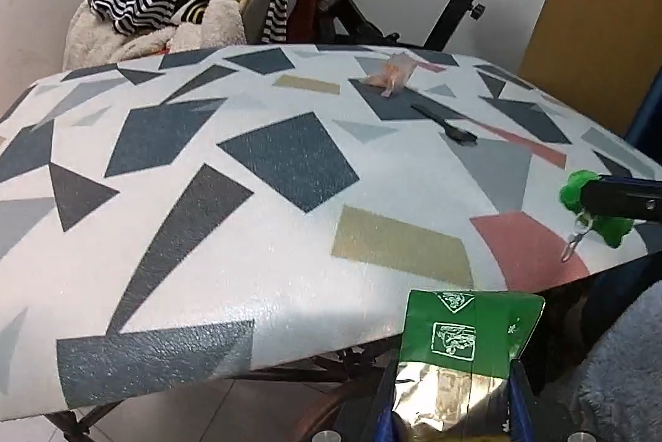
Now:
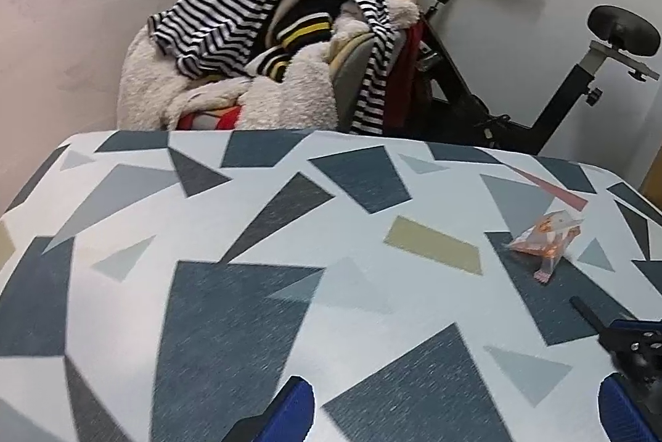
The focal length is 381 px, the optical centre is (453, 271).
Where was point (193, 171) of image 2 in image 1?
[137, 75]
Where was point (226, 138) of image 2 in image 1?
[161, 58]
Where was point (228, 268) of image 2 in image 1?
[164, 106]
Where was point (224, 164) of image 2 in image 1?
[160, 68]
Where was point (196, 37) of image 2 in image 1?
[129, 0]
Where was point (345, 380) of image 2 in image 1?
[233, 134]
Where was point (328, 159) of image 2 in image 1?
[236, 56]
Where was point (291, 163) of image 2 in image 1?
[209, 61]
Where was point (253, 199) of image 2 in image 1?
[181, 79]
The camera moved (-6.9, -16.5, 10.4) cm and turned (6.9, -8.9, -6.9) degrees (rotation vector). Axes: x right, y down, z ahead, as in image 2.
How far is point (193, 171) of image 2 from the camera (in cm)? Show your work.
Same point in image 1: (137, 75)
Lens distortion: too large to triangulate
Depth: about 31.7 cm
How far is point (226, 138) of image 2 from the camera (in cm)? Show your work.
Same point in image 1: (161, 58)
Lens distortion: too large to triangulate
Depth: about 38.5 cm
